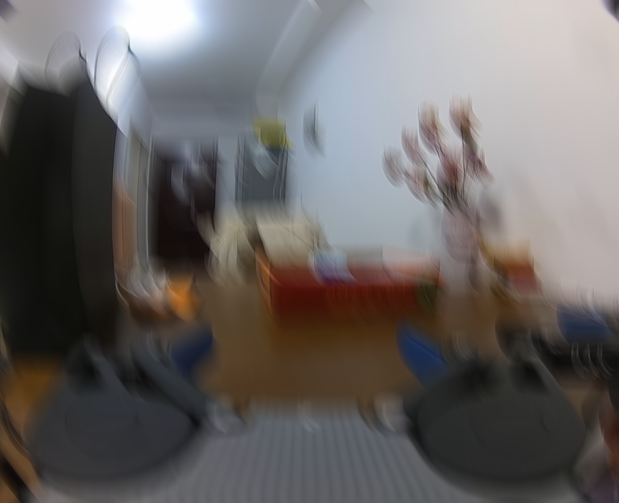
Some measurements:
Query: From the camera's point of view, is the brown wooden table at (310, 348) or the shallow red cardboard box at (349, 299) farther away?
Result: The shallow red cardboard box is further.
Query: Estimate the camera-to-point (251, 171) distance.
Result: I'd estimate 3.15 m.
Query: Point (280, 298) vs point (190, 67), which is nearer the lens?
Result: Point (280, 298) is closer.
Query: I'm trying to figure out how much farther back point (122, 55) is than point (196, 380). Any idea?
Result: By about 1.75 m.
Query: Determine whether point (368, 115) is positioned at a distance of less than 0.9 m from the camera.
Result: No
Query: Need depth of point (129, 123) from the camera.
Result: Estimated at 2.67 m.
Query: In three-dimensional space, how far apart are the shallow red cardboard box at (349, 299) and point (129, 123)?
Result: It comes to 3.54 m.
